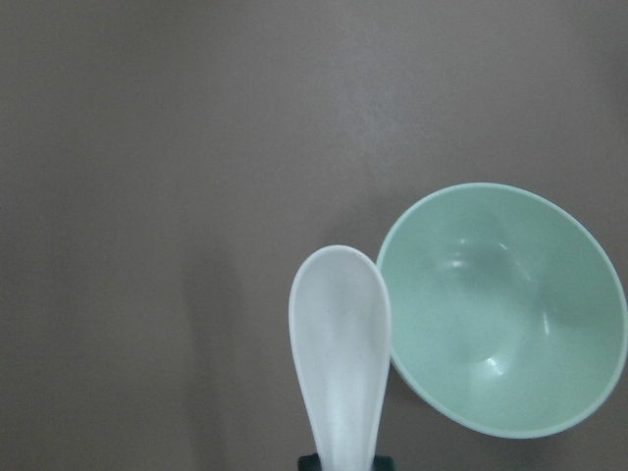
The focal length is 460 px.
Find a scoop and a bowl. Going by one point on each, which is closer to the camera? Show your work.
Scoop: at (339, 309), depth ~ 18.0 cm
Bowl: at (506, 293), depth ~ 28.6 cm
Comparison: 18.0 < 28.6
Answer: scoop
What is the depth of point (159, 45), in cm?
35.3
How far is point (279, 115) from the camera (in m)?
0.34
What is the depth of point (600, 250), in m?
0.25
